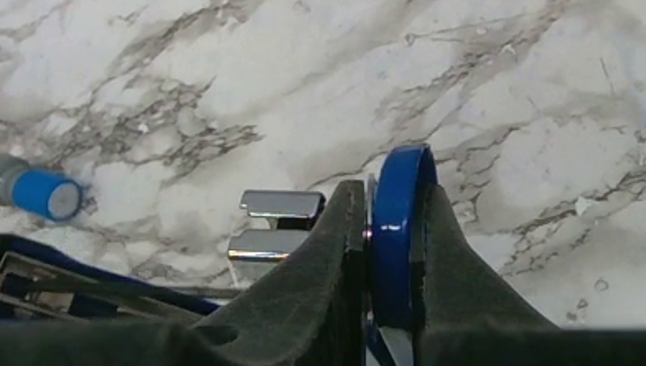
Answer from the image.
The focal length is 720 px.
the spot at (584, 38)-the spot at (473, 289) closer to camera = The spot at (473, 289)
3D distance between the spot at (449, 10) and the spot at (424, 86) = 5 centimeters
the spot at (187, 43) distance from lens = 47 centimeters
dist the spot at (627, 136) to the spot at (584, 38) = 6 centimeters
